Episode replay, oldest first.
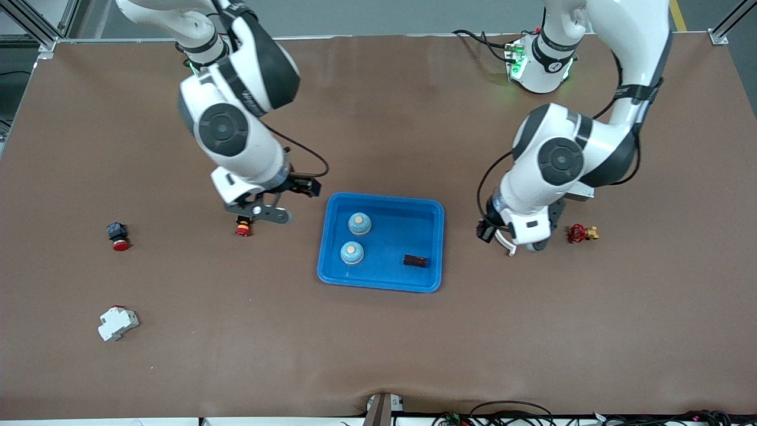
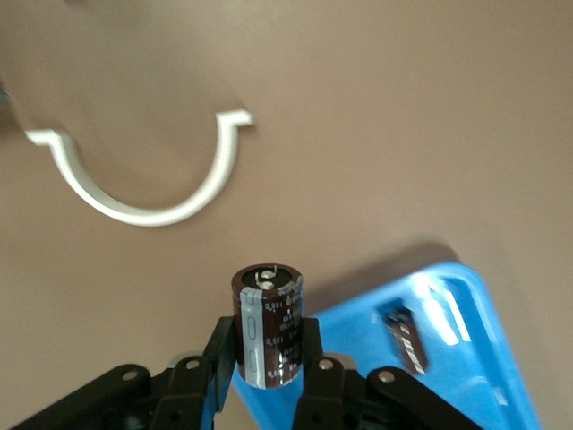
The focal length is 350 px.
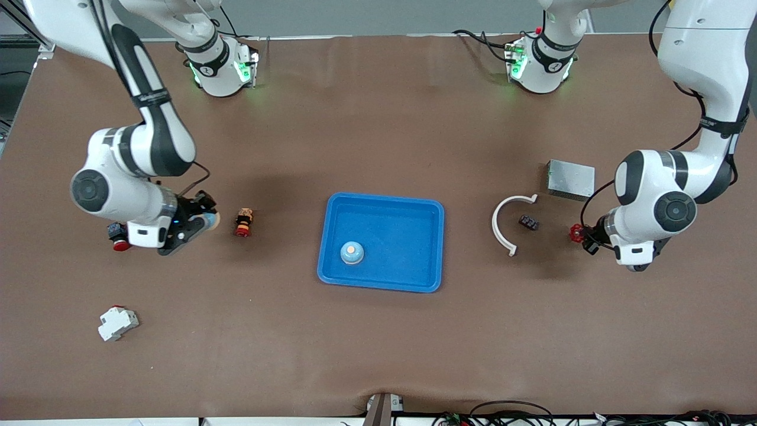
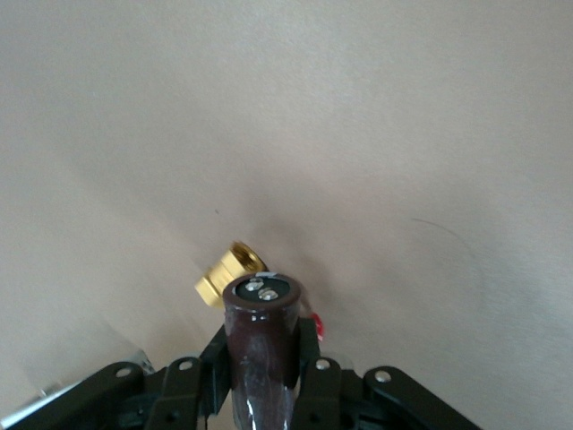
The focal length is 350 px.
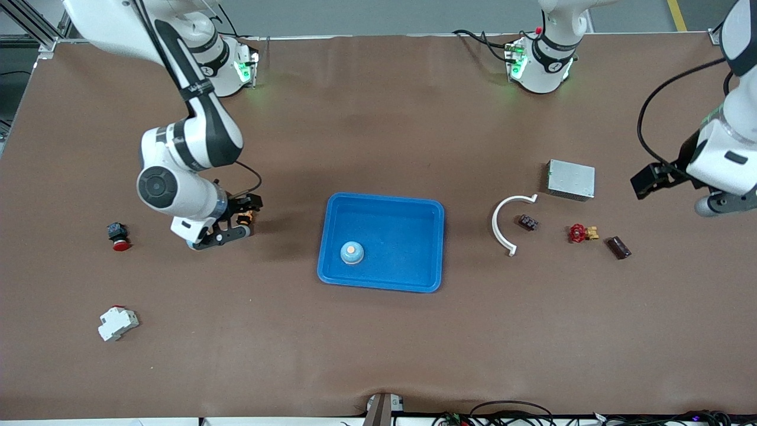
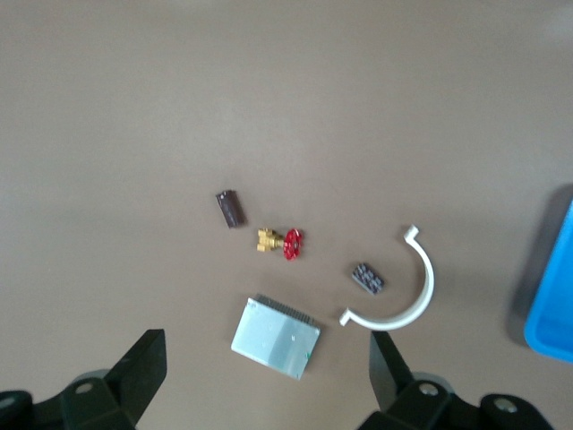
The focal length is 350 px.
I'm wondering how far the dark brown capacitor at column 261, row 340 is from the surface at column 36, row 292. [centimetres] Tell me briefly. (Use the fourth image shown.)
It comes to 22.4 centimetres.
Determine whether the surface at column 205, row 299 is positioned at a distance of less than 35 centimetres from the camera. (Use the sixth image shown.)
no
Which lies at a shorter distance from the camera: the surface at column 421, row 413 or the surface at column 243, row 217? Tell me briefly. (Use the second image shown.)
It's the surface at column 421, row 413.
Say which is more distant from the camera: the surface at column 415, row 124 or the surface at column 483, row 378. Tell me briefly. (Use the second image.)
The surface at column 483, row 378, I'd say.
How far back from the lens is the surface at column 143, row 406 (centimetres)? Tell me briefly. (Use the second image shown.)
Estimated at 10.6 centimetres.
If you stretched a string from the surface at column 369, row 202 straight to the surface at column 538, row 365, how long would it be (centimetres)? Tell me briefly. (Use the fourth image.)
Close to 13.2 centimetres.
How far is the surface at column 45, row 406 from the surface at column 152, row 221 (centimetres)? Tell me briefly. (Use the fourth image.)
roughly 14.1 centimetres
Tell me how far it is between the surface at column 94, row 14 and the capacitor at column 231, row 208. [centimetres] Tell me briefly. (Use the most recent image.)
approx 42.0 centimetres
